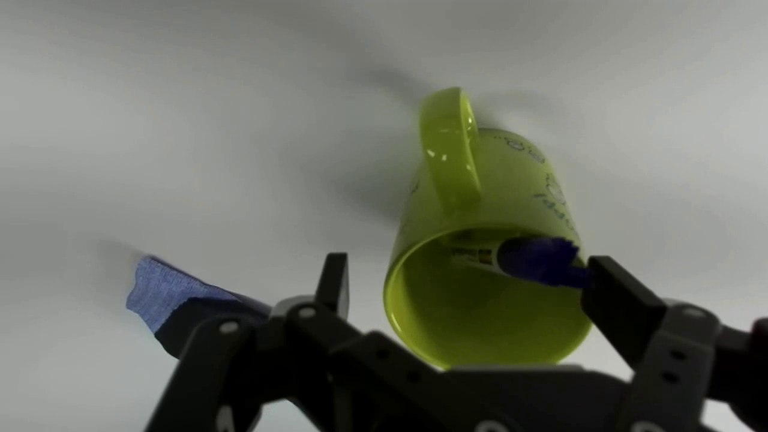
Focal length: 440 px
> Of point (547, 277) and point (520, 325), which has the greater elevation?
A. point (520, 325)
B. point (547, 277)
B
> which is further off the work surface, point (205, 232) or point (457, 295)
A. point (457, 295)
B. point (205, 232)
A
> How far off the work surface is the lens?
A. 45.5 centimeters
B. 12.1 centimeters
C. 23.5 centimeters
C
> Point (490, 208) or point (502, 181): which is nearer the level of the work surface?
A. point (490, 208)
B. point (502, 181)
B
